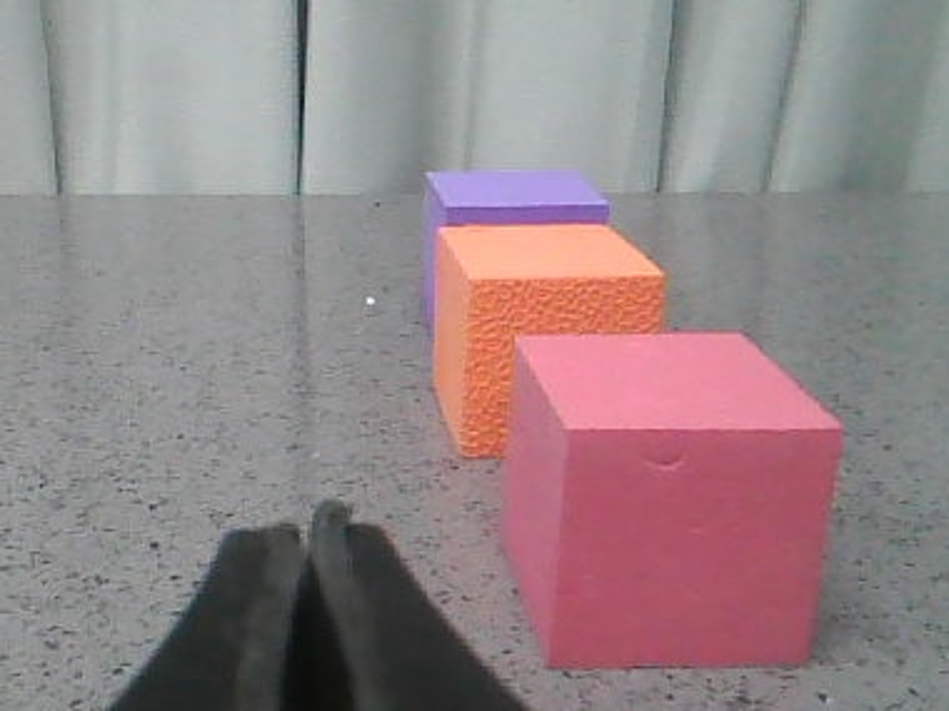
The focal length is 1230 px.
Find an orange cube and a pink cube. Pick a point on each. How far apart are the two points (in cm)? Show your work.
Orange cube: pixel (513, 280), depth ≈ 37.4 cm
Pink cube: pixel (668, 465), depth ≈ 27.1 cm
Difference across the image ≈ 4.7 cm
Depth difference = 37.4 - 27.1 = 10.3 cm
Distance = sqrt(difference across the image^2 + depth difference^2) = sqrt(4.7^2 + 10.3^2) = 11.3 cm
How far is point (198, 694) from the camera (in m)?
0.081
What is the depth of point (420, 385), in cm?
45.0
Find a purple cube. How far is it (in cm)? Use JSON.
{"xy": [463, 198], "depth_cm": 46.5}
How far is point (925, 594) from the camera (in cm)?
31.8
